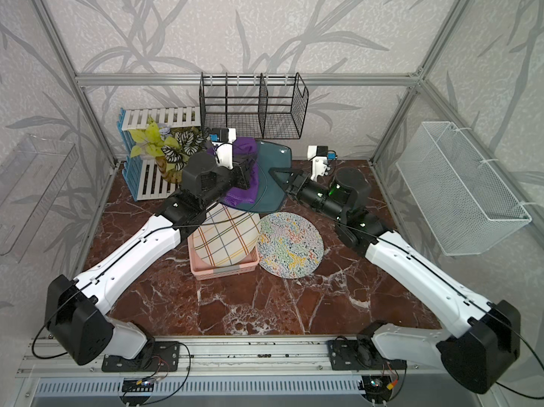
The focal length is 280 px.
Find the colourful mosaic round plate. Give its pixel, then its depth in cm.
(291, 246), 95.9 cm
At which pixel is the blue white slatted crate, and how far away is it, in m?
(140, 175), 1.152 m
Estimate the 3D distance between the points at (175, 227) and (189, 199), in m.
0.075
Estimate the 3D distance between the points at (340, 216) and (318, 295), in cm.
39.3
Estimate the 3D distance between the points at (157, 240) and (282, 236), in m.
0.592
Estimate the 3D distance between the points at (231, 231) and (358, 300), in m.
0.449
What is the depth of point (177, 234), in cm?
51.0
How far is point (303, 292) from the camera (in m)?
0.867
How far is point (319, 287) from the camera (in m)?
0.874
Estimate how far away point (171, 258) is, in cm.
93.6
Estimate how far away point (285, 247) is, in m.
0.956
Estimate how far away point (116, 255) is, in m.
0.465
